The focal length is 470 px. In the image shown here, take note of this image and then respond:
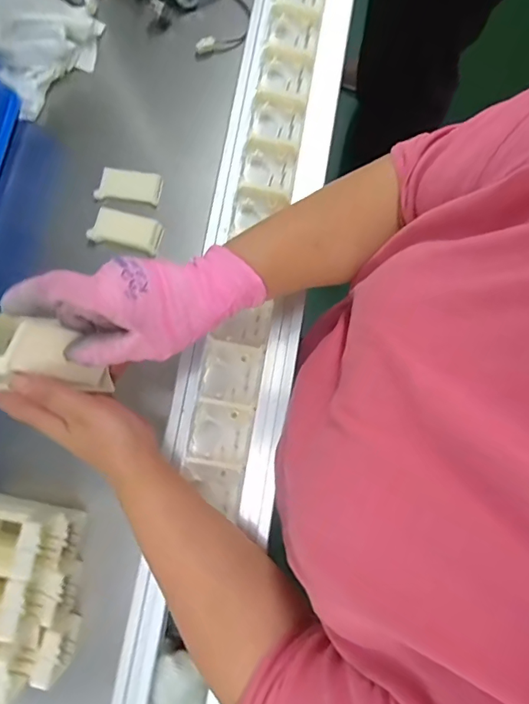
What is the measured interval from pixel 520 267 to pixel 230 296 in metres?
0.186

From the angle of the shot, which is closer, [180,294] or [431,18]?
[180,294]

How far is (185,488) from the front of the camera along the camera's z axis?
345 mm

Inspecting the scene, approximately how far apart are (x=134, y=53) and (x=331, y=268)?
1.736 ft

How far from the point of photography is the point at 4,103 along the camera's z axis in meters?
0.585

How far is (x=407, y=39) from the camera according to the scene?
115.9 centimetres

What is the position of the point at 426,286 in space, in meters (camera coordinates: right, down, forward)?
(0.085, -0.035, 0.250)

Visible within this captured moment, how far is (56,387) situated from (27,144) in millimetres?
462

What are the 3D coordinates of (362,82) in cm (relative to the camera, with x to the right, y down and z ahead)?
(26.9, -74.3, 128.9)

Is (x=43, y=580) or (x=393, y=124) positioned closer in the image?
(x=43, y=580)

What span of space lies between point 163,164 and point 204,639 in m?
0.685

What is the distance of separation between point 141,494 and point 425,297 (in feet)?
0.734

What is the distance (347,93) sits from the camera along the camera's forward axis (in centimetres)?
150.3

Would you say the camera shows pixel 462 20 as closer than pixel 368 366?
No

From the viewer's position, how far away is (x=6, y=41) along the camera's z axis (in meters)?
0.585

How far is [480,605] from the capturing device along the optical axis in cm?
18.4

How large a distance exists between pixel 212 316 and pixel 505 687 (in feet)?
0.808

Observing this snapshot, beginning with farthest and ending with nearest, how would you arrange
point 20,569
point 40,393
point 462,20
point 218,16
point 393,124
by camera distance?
point 393,124 > point 462,20 > point 218,16 > point 20,569 > point 40,393

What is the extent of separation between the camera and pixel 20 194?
0.622 m

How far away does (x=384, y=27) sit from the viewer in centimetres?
114.1

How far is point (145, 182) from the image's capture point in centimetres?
57.7

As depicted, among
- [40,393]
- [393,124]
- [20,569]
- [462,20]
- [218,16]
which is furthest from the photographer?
[393,124]

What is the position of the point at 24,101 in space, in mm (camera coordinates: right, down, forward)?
(-309, -323, 591)
